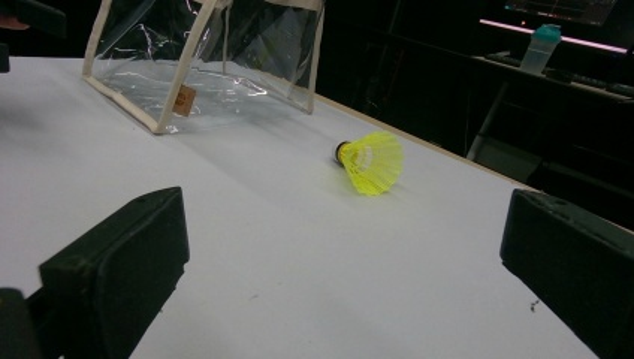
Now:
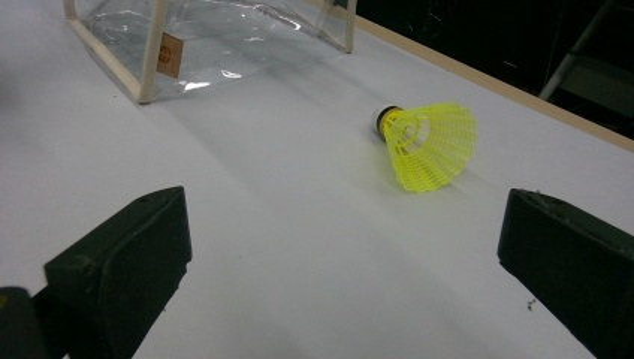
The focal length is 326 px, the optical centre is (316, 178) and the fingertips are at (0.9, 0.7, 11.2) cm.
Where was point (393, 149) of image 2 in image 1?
[348, 169]
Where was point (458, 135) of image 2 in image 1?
[391, 157]
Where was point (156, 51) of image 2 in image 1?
[174, 96]
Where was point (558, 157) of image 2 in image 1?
[460, 181]
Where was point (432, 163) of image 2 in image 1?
[376, 177]
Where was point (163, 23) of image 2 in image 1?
[184, 77]
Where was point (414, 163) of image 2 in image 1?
[363, 177]
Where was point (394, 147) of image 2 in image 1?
[349, 168]
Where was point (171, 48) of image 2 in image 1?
[186, 95]
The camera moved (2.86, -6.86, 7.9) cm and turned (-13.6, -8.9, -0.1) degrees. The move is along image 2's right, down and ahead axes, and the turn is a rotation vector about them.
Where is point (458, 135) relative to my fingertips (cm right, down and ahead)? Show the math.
In image 1: (391, 157)
Lens distortion: small
With the camera's turn undone = (391, 157) rotated by (13.6, 8.9, 0.1) degrees = (452, 73)
Parallax in y = 73 - 135 = -62 px
Pixels from centre = 73 - 178 = -105 px
Depth = (focal length * move down - pixels from centre * move ahead) / parallax = (326 * (-6.86) - (-105) * 7.9) / (-62) = (-2236.36 - (-829.5)) / (-62) = -1406.86 / (-62) = 22.7 cm
Right of the camera = (x - centre x) * depth / focal length = (458 - 316) * 22.7 / 326 = 9.9 cm
Down from the camera = (y - centre y) * depth / focal length = (135 - 178) * 22.7 / 326 = -3.0 cm
Offset = (right, down, depth) - fingertips = (9.9, -3.0, 22.7) - (0.9, 0.7, 11.2) = (9.0, -3.7, 11.5) cm
Between the fingers? no
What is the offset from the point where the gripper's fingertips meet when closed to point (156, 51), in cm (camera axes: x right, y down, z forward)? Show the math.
In image 1: (174, 96)
Lens distortion: small
With the camera's turn undone = (174, 96) rotated by (13.6, 8.9, 0.1) degrees = (221, 14)
Parallax in x = 221 - 156 = 65 px
Pixels from centre = 221 - 316 = -95 px
Depth = (focal length * move right - pixels from centre * move ahead) / parallax = (326 * 2.86 - (-95) * 7.9) / 65 = (932.36 - (-750.5)) / 65 = 1682.86 / 65 = 25.9 cm
Right of the camera ~ -12.8 cm
Down from the camera ~ -10.2 cm
Offset = (right, down, depth) - fingertips = (-12.8, -10.2, 25.9) - (0.9, 0.7, 11.2) = (-13.7, -10.9, 14.7) cm
Between the fingers? no
